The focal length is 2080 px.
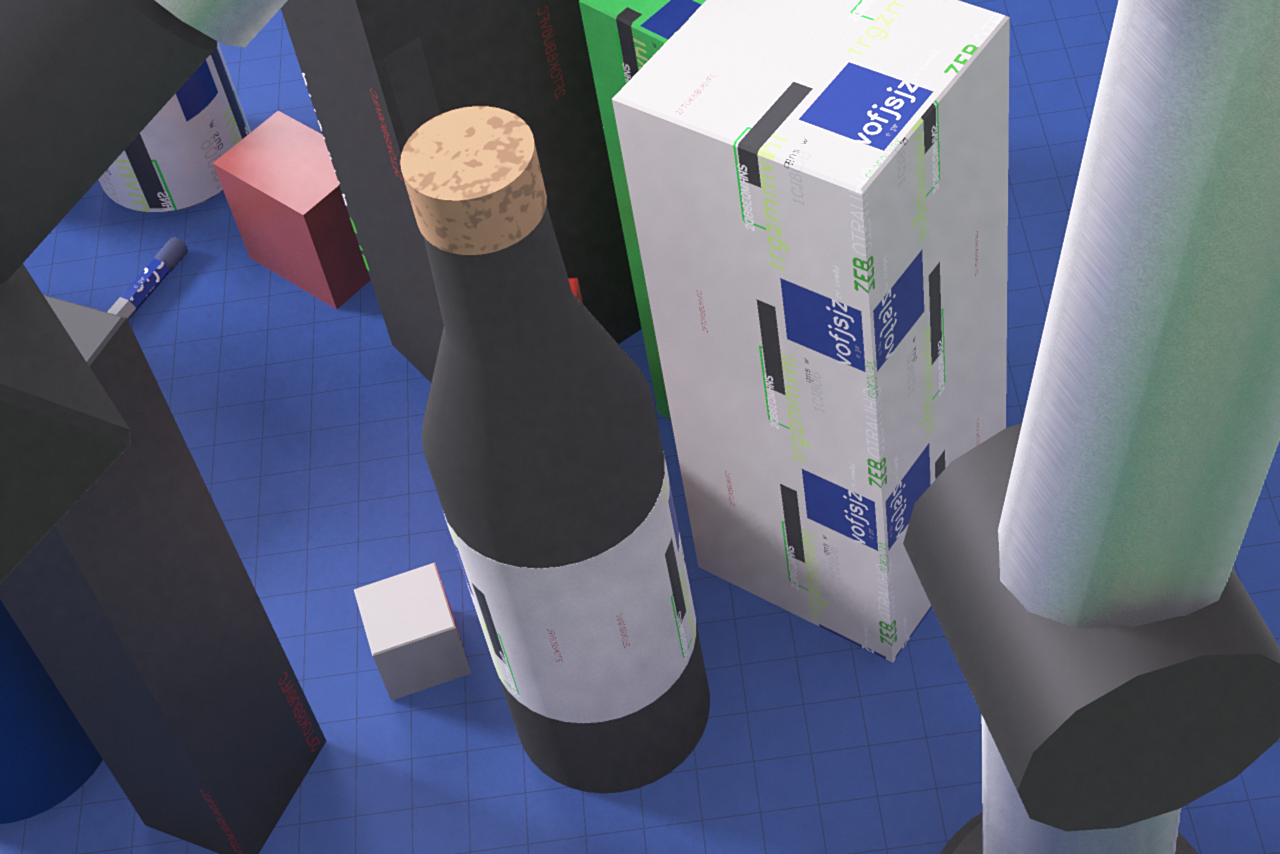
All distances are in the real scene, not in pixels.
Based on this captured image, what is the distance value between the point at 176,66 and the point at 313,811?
0.373 meters

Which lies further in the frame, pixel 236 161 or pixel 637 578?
pixel 236 161

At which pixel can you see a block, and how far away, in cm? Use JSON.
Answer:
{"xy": [293, 209], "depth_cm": 72.4}

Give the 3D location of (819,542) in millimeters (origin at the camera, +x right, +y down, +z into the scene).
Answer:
(52, 34, 606)

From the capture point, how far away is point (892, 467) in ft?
1.855

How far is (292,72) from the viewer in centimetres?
84.8

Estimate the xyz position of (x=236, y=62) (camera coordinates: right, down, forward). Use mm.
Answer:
(-166, -150, 857)

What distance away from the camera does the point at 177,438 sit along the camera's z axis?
524 millimetres

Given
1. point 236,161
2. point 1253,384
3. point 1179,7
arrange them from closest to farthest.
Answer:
1. point 1179,7
2. point 1253,384
3. point 236,161

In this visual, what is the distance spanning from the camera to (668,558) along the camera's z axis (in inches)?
21.91

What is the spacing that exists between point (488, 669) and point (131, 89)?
0.381 m

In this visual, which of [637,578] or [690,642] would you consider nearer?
[637,578]

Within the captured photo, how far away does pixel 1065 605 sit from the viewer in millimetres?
398

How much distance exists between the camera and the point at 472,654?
654 mm

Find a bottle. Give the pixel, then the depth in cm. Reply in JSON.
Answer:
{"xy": [551, 473], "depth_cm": 50.5}

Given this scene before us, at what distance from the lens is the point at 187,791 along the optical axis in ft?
1.932

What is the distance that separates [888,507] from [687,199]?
111 mm

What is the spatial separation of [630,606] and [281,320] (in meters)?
0.259

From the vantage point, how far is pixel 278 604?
26.63 inches
